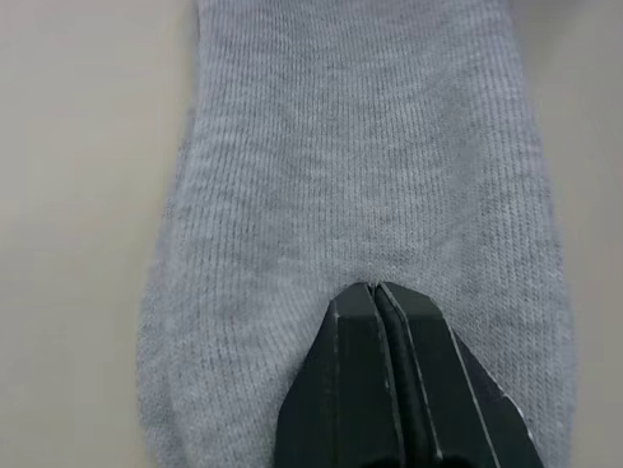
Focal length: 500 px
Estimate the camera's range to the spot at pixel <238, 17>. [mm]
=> 119 mm
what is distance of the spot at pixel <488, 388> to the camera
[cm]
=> 6.4 cm
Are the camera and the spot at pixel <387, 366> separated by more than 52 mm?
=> yes
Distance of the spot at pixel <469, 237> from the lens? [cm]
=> 9.3 cm
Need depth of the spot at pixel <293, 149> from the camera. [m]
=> 0.108 m
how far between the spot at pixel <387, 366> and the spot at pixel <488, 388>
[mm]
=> 13 mm
